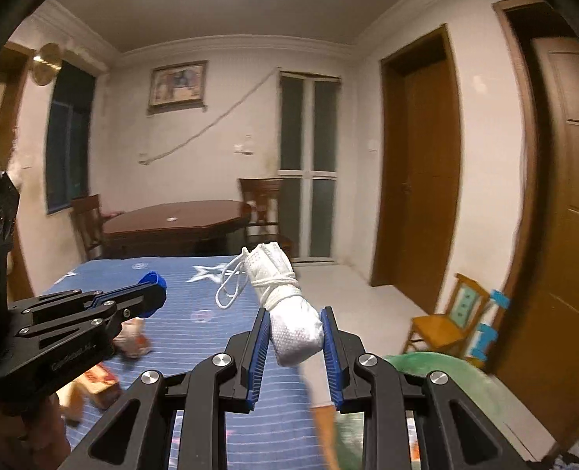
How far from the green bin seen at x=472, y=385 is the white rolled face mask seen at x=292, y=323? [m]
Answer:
0.403m.
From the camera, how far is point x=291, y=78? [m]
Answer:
2.148m.
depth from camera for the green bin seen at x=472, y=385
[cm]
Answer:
26.0cm.
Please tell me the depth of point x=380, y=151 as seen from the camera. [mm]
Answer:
1928mm.
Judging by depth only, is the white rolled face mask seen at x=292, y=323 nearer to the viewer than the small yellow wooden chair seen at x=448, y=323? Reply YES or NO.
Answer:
YES.
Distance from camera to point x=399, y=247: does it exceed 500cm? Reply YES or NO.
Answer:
NO.
